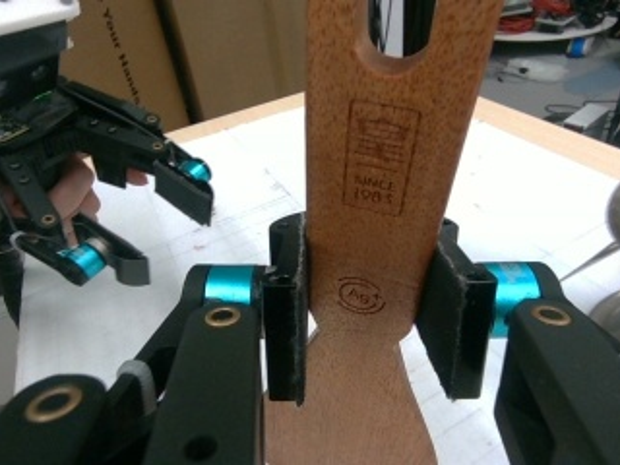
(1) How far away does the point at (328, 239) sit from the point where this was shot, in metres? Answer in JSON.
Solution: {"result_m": 0.089}
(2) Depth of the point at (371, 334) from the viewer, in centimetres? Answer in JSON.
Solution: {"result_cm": 10.0}
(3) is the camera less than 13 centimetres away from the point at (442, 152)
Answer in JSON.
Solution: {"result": true}
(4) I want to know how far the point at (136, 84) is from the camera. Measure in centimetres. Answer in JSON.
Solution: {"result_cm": 150.8}
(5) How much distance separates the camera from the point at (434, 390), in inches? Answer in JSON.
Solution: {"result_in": 9.4}
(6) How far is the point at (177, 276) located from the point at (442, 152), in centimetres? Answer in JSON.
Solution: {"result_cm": 30.8}
